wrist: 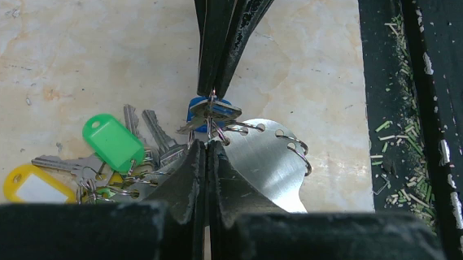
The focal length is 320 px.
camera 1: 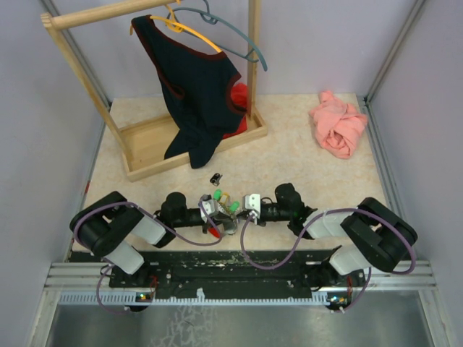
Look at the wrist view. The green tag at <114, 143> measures 2.3 centimeters across.
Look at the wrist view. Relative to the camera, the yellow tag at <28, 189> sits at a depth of 17.7 centimeters.
